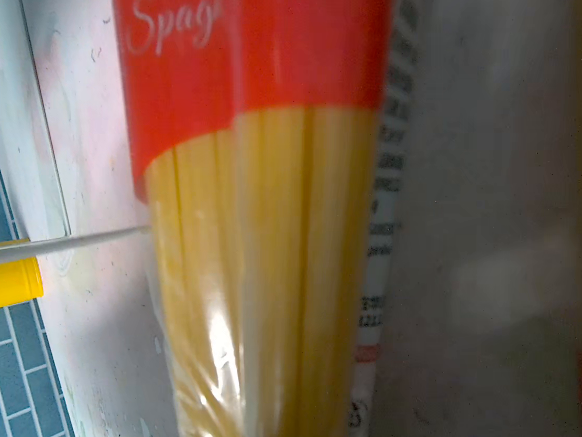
How far from the camera would you say the spot at pixel (191, 93) is? [inches] No need to be exact.
Answer:
3 in
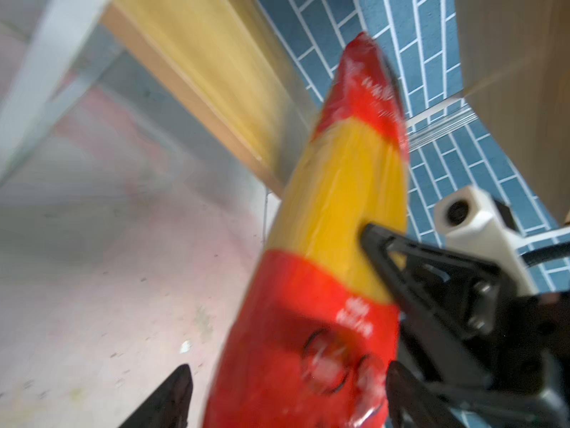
How far from the camera would you say the spot at pixel (539, 11) is? [inches] No need to be exact.
Answer:
6 in
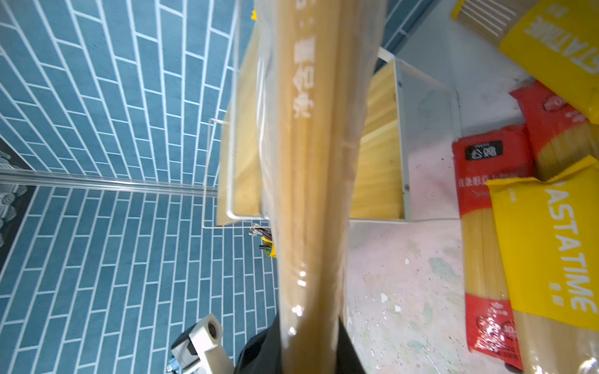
How far from the camera would you say the spot at pixel (550, 168) is? [inches] No need to be exact.
Answer:
10 in
